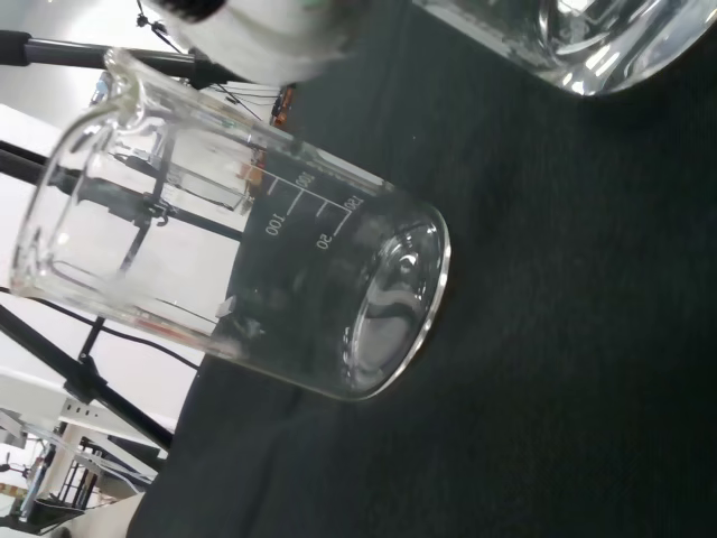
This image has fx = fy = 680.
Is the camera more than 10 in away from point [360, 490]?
No.
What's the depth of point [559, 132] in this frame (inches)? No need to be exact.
6 in.
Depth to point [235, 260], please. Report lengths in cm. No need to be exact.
17 cm.
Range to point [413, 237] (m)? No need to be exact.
0.19 m.
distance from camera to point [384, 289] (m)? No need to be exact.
0.19 m.
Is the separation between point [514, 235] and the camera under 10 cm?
No.
